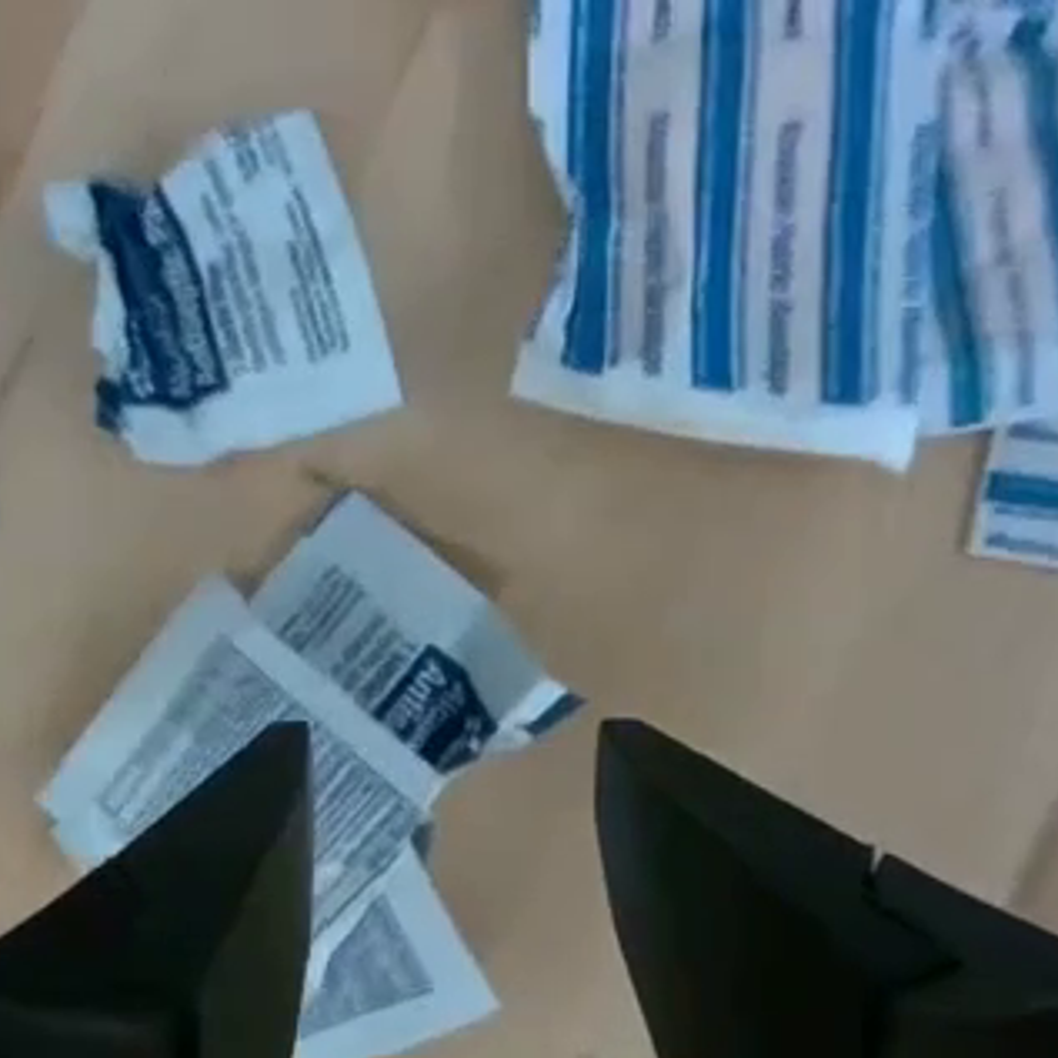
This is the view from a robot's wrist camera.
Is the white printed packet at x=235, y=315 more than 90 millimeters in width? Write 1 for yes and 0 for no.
0
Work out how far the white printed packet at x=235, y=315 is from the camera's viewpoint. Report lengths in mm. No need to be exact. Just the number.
152
